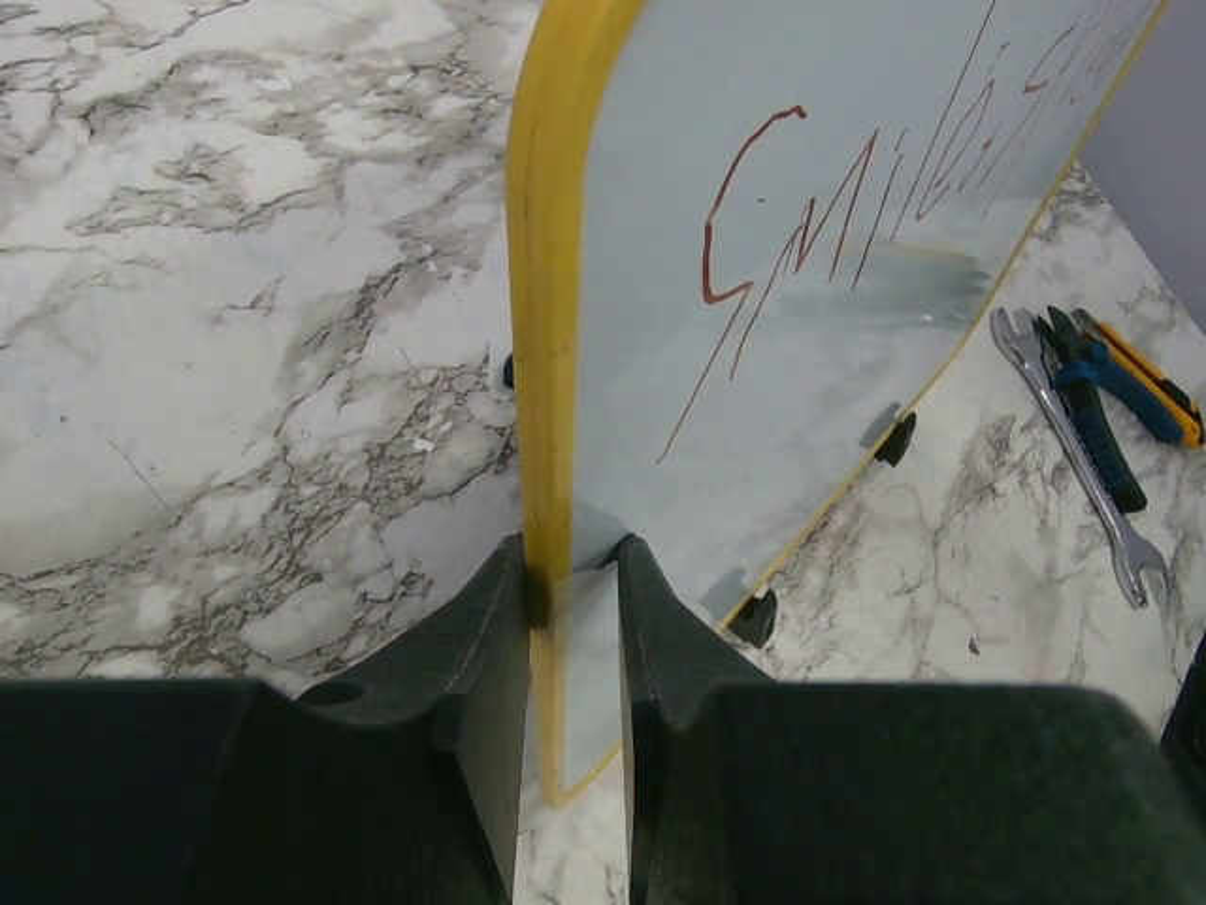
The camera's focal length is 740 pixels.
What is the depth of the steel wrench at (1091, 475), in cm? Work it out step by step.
Actual size ≈ 20.0 cm
Opposite edges: (1009, 313), (1143, 575)
Apparent size = √((1143 - 1009)² + (575 - 313)²) = 294 px
Depth = focal length × actual size / apparent size = 740 × 20.0 / 294 = 50.3 cm
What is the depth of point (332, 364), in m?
0.301
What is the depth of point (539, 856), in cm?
27.8
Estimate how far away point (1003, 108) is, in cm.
17.8
